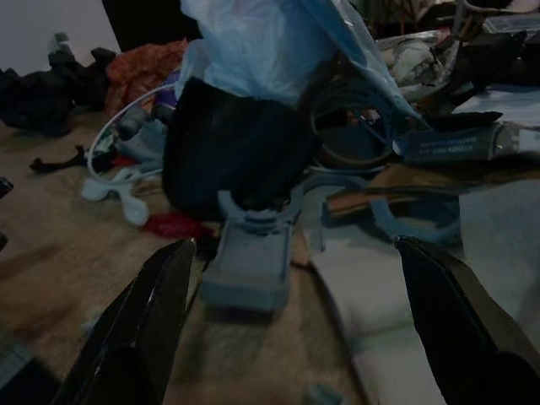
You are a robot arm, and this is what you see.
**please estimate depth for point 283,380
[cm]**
16.8 centimetres

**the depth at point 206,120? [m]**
0.247 metres

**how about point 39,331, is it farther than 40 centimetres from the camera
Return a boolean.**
false

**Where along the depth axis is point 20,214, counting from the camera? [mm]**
319 millimetres

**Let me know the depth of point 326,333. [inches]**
7.2 inches

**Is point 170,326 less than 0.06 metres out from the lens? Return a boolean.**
false

